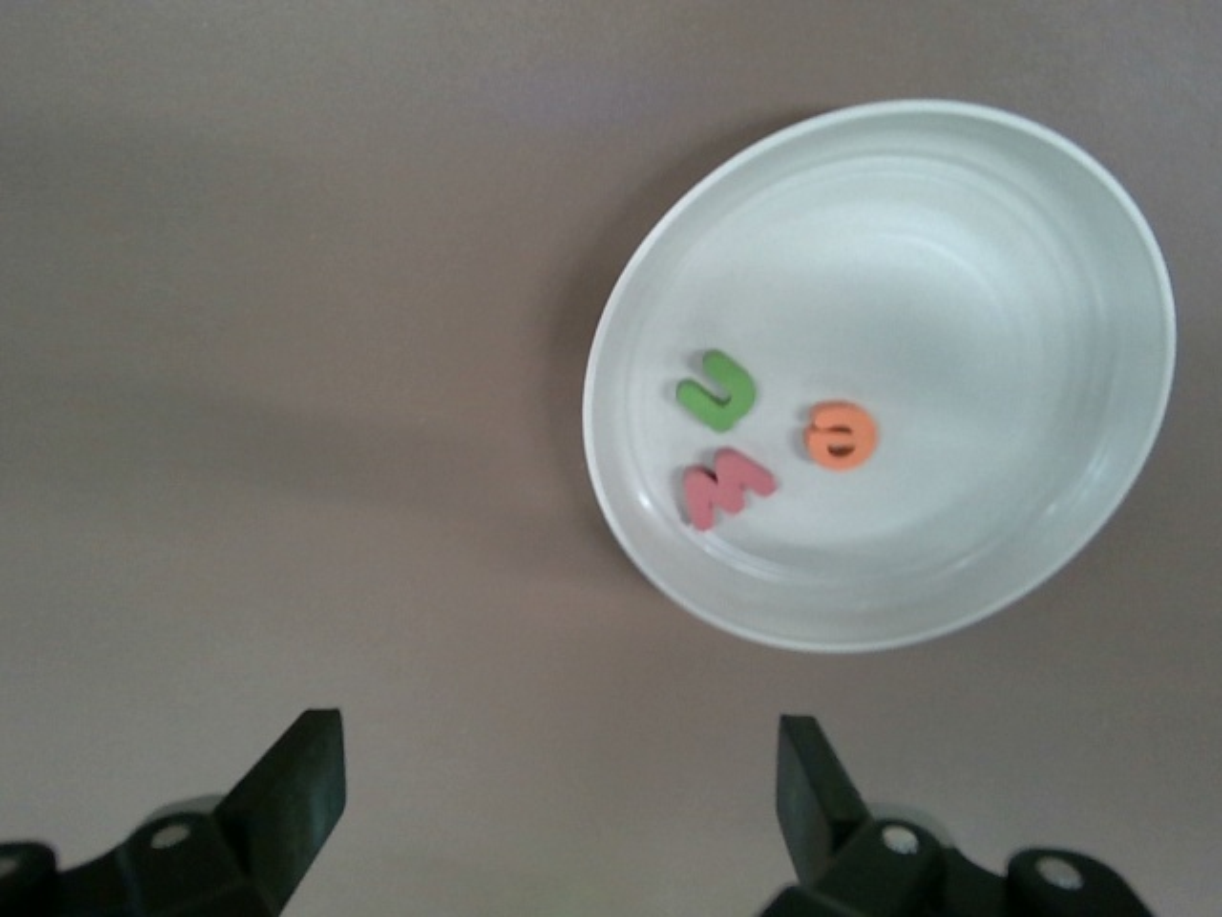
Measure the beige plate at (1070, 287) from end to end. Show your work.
Actual size ≈ 19.6 cm
Edges: (615, 534), (1143, 217)
Size in the image = √((1143 − 615)² + (534 − 217)²) = 616 px
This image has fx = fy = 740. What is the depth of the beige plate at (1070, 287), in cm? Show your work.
Distance from the camera = focal length × actual size ÷ size in the image = 740 × 19.6 ÷ 616 = 23.5 cm
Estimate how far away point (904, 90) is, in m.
0.233
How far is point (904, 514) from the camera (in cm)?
29.3
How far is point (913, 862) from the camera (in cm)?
9.9
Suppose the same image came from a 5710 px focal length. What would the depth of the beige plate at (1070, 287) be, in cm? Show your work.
Distance from the camera = focal length × actual size ÷ size in the image = 5710 × 19.6 ÷ 616 = 181.7 cm
